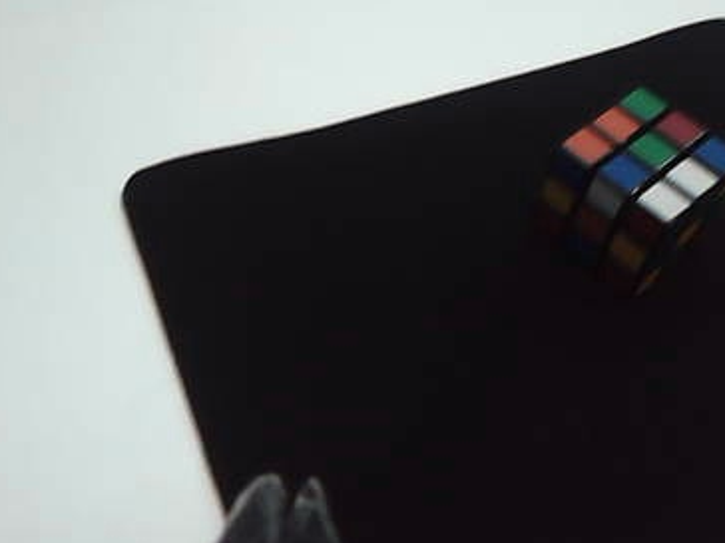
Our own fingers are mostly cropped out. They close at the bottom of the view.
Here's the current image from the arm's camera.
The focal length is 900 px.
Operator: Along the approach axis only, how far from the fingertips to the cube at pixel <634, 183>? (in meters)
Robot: 0.251 meters.
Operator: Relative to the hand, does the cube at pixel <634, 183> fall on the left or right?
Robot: Right.
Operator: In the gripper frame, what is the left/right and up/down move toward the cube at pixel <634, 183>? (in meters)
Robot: Right 0.111 meters and down 0.107 meters.
